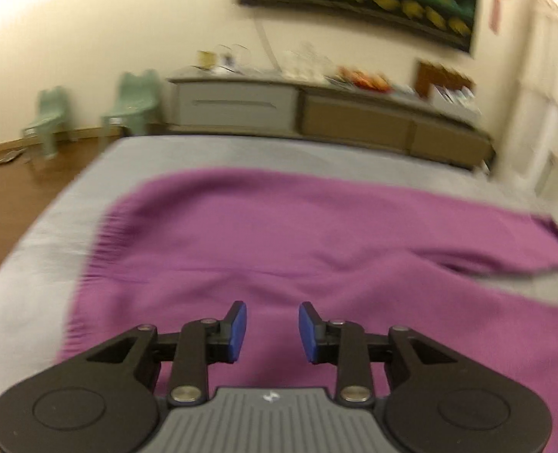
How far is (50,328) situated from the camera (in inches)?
7.03

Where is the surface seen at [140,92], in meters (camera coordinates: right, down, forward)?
(-0.792, -0.793, 1.387)

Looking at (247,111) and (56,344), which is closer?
(56,344)

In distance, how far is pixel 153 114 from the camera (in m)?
1.42

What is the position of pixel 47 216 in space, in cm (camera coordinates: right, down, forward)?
(-31.7, -2.0, 29.7)

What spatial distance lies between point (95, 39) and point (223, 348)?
2056mm

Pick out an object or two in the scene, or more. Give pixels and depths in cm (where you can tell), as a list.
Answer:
- wooden floor [9,190]
- purple garment [270,244]
- grey bed [40,259]: 23.7 cm
- long low cabinet [308,106]: 125.2 cm

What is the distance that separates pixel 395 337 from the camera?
8.6cm

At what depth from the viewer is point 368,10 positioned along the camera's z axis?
3.734 ft

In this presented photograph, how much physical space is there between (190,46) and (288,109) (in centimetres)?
73.0

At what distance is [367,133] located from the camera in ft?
4.30

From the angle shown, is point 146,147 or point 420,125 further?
point 420,125

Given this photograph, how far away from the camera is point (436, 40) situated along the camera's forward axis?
3.917 ft

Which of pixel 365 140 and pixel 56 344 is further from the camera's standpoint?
pixel 365 140

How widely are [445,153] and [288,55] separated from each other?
0.97 meters

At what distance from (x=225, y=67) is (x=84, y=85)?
3.395 ft

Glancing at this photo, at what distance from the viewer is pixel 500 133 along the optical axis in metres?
1.54

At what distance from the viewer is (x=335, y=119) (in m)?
1.28
